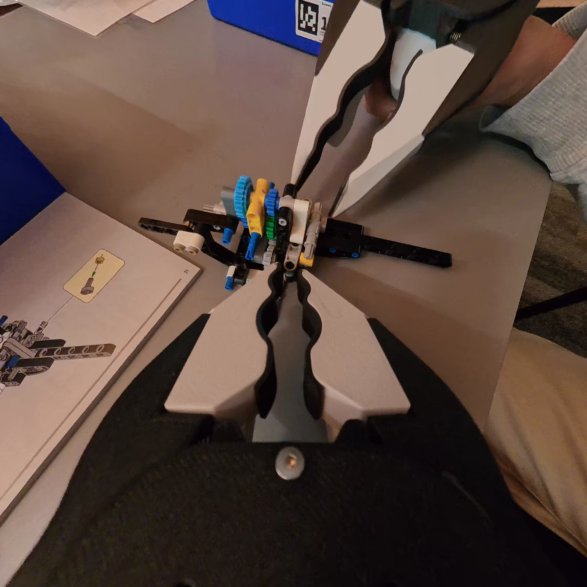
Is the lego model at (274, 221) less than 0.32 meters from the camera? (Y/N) Y.
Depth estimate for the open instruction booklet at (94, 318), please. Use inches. About 6.3 inches.
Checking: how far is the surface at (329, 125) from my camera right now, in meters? Close to 0.152 meters.
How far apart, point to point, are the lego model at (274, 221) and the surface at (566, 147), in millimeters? I'd say 253 millimeters.
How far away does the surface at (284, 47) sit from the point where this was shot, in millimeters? Its depth is about 277 millimeters.
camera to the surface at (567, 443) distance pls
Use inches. It's 9.6 inches away.
